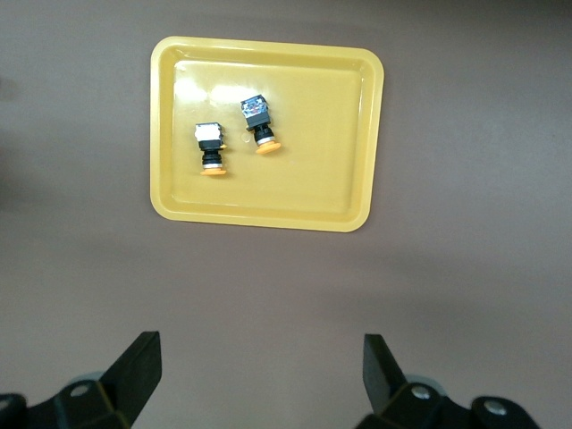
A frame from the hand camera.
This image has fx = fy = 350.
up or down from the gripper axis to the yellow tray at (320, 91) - Up.
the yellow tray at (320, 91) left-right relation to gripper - Right.
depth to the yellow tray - 520 mm.
